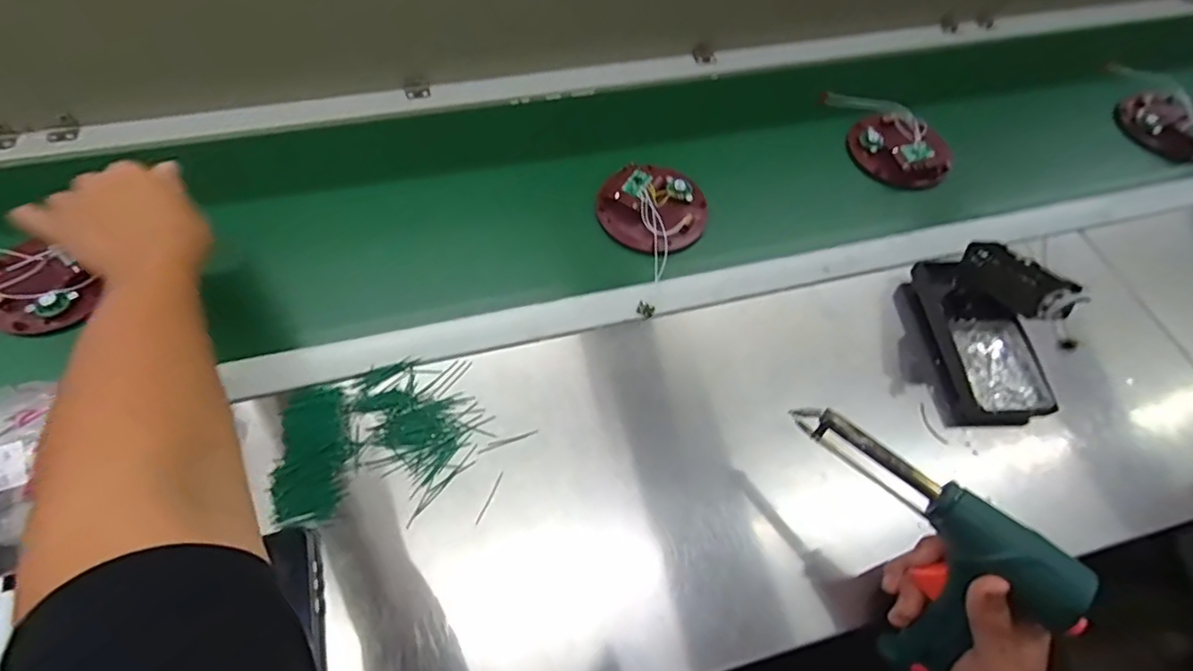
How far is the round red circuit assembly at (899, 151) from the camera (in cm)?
67.4
